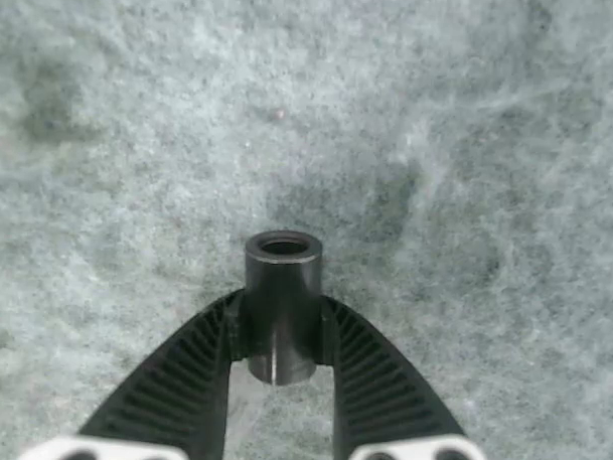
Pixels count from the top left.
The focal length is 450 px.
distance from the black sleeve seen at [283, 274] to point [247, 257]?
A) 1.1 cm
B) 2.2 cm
A)
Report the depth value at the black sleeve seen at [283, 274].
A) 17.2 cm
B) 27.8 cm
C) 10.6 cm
C)
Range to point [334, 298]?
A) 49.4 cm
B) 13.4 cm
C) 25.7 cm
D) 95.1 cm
B)
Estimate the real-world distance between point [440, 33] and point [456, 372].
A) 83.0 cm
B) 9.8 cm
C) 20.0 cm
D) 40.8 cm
B)
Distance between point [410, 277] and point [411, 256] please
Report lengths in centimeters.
0.6 cm
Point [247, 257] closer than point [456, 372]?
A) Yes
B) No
A)
